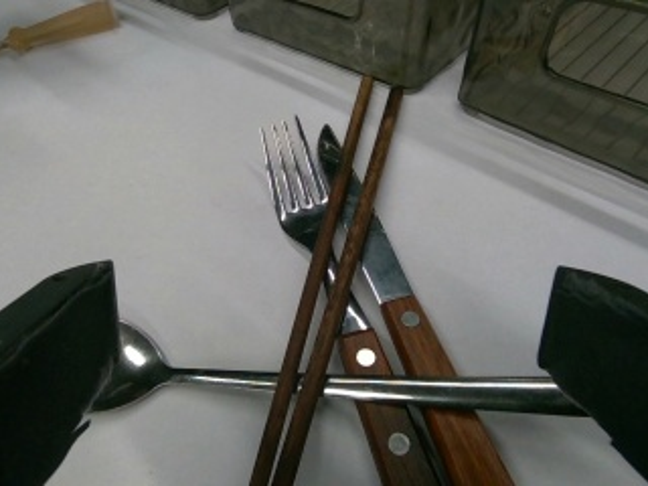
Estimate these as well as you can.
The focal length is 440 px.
In this image, the depth of the wooden-handled knife located at (385, 274) is roughly 16 cm.
Of the pair the fork located at (294, 187) and the metal spoon located at (260, 383), the one farther out is the fork.
The straight-line distance between the metal spoon located at (260, 383) and the wooden-handled knife located at (385, 274) is 6 cm.
Pixel (438, 33) lies at roughly 22 cm from the camera.
